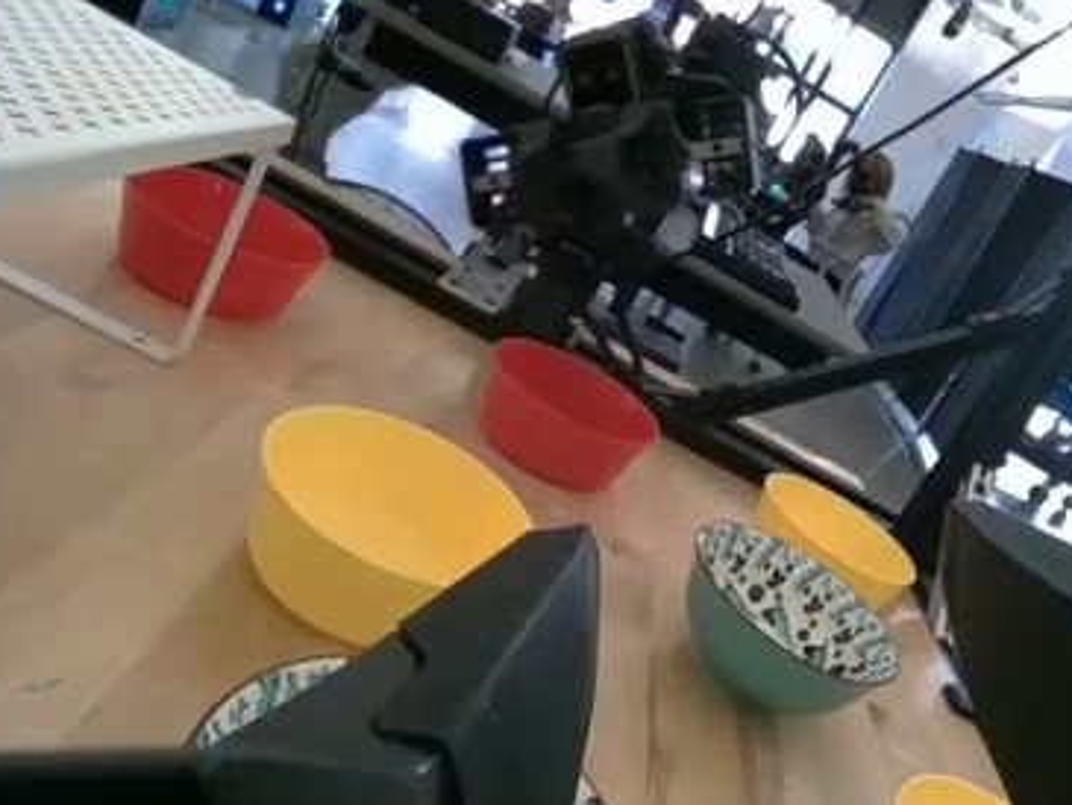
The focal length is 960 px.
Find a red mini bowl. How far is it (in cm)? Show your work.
Location: (553, 445)
Endpoints: (489, 382), (638, 456)
Apparent span = sqrt((638 - 489)**2 + (456 - 382)**2) = 166 px
Actual span ~ 10.0 cm
Depth = focal length * actual span / apparent span = 960 * 10.0 / 166 = 57.8 cm
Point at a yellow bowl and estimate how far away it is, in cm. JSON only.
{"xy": [389, 512], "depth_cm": 42.3}
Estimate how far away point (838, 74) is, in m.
5.021
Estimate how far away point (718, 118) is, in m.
0.541
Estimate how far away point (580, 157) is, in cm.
52.0
